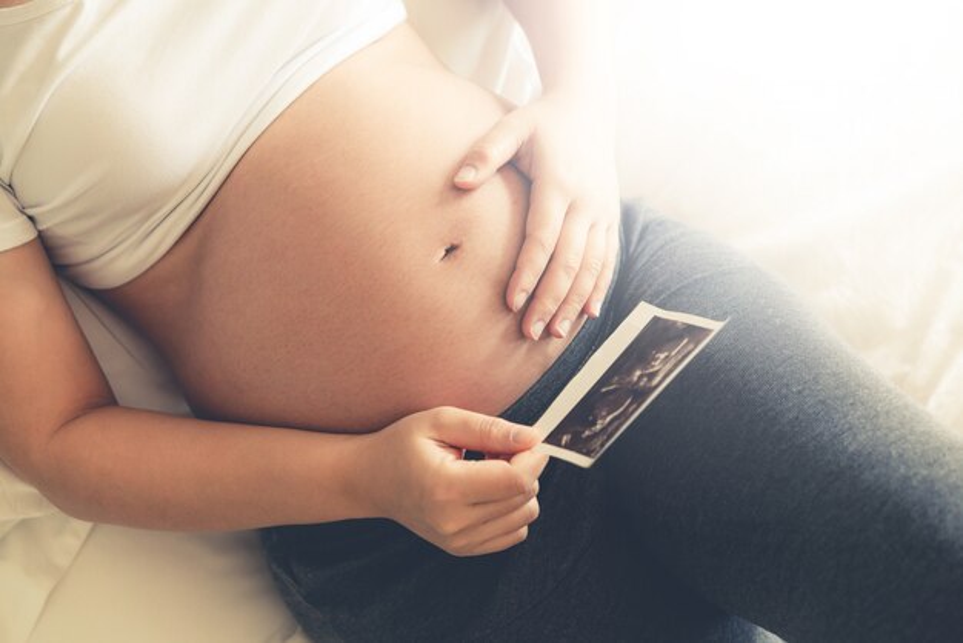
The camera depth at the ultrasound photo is 0.61 m.
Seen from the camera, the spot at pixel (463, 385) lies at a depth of 0.64 m.
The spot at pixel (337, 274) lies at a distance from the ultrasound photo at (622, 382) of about 0.15 m.
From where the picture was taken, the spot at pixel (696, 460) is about 0.60 m away.
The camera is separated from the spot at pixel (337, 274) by 0.64 m.
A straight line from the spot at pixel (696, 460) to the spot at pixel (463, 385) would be 0.12 m long.
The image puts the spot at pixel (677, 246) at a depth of 0.70 m.
